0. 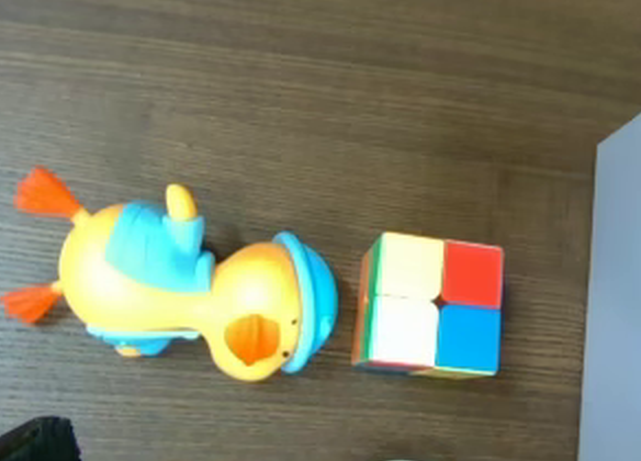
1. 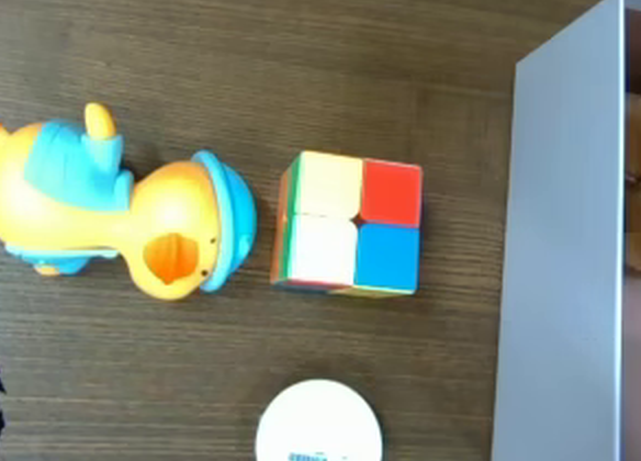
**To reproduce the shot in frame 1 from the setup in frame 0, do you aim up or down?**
down

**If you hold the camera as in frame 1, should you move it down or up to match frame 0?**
up

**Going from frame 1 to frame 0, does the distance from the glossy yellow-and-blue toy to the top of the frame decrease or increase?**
increase

